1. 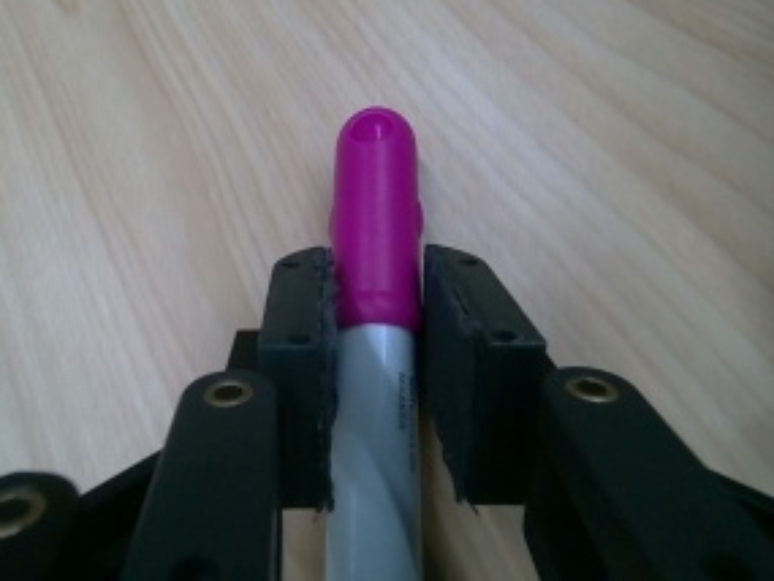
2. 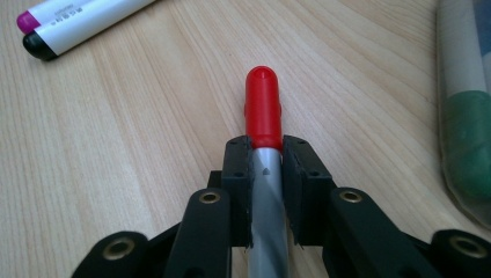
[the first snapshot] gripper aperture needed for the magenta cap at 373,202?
0.015 m
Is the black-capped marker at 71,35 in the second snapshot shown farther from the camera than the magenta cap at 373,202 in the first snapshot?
yep
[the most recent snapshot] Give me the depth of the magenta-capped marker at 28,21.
0.138 m
